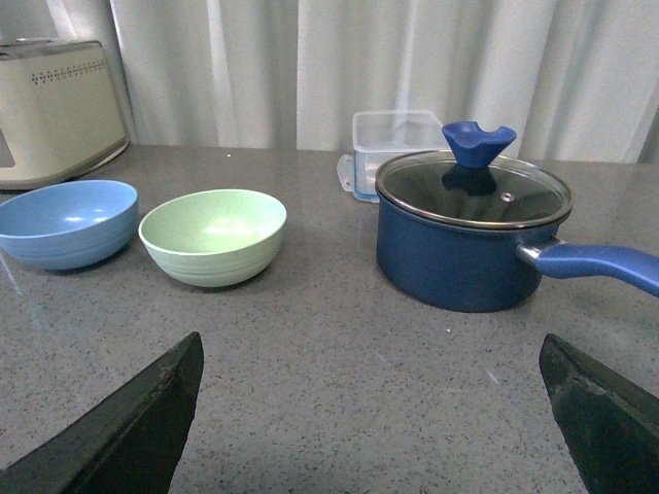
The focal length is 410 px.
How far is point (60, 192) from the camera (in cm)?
44.7
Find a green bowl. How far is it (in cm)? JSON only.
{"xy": [209, 237], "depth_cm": 42.8}
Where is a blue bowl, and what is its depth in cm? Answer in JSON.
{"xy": [78, 234], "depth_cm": 35.9}
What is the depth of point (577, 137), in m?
0.697
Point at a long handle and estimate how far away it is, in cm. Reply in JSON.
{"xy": [554, 257], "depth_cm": 28.1}
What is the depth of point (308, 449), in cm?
23.8
